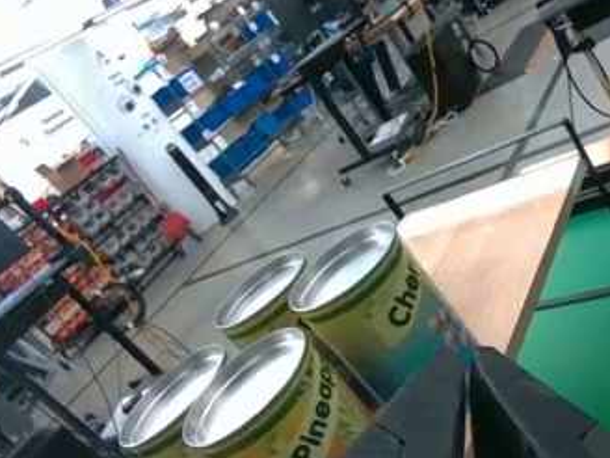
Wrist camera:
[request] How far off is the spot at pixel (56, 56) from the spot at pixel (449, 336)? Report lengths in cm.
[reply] 586.3 centimeters.
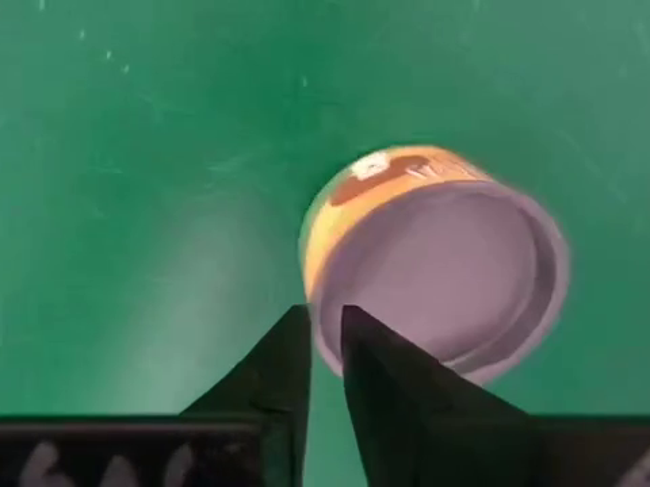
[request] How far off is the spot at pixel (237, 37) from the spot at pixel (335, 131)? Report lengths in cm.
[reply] 3.4 centimeters.
